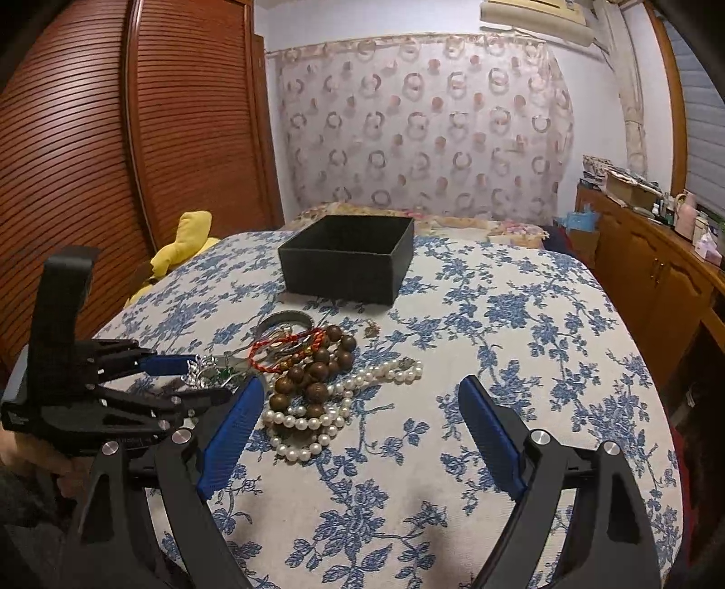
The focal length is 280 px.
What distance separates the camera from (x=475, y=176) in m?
1.814

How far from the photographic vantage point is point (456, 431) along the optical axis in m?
0.162

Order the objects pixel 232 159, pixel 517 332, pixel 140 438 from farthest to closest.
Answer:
pixel 232 159, pixel 517 332, pixel 140 438

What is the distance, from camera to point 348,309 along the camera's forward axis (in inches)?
11.27

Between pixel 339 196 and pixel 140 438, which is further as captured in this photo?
pixel 339 196

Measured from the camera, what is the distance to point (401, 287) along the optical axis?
1.034 ft

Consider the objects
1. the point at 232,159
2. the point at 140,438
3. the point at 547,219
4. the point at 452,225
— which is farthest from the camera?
the point at 547,219

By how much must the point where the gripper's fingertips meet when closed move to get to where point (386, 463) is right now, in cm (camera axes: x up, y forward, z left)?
(-5.9, 2.0, -1.4)

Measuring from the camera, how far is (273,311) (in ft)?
0.964

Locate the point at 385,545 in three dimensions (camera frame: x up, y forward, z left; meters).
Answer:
(-0.125, 0.105, -0.013)

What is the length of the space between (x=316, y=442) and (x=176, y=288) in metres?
0.354

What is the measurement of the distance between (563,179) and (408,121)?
127.9 centimetres

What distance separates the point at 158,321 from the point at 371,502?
332mm

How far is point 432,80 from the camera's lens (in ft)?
4.886

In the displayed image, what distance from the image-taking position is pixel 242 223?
1222mm

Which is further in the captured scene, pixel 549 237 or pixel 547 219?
pixel 547 219

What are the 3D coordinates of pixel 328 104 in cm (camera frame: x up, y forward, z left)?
(158.8, 178.1, 25.4)

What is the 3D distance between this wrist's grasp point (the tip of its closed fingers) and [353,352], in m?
0.104

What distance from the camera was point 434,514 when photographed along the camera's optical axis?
118 mm

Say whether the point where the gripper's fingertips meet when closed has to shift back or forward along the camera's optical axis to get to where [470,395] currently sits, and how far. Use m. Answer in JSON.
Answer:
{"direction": "back", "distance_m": 0.028}

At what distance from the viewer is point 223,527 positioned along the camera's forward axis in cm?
11.0

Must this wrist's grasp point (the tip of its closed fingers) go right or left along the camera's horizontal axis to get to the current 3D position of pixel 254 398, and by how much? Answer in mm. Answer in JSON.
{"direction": "left", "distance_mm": 44}

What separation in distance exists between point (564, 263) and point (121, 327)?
0.664m

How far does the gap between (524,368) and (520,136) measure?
209.8 cm

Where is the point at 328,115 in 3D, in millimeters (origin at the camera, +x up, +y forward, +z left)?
(1507, 1834, 255)

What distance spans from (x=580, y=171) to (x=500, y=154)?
70.8 cm

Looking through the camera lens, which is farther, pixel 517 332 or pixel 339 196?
pixel 339 196
